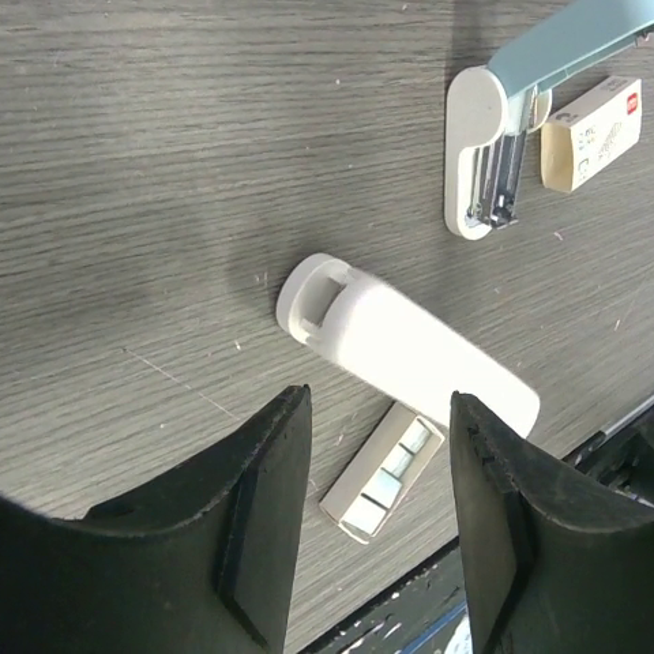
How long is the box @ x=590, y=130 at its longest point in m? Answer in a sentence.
Lengthwise, the box @ x=590, y=130 comes in at around 0.056m.
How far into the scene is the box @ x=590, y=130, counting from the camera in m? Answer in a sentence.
From the look of it, the box @ x=590, y=130 is 0.245m from the camera.
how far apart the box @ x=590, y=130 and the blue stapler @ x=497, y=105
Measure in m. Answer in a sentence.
The estimated distance from the blue stapler @ x=497, y=105 to the box @ x=590, y=130 is 0.075m.
